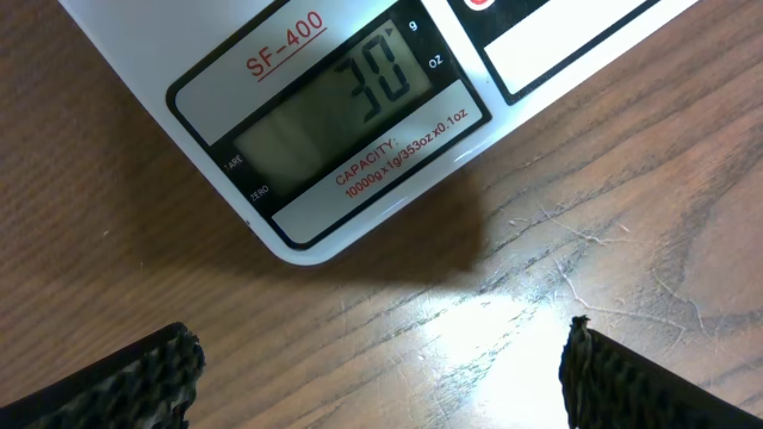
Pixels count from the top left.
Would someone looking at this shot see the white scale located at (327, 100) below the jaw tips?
no

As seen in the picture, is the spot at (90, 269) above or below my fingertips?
above

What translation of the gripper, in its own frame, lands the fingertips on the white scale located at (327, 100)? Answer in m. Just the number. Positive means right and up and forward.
[-0.014, 0.054, 0.034]

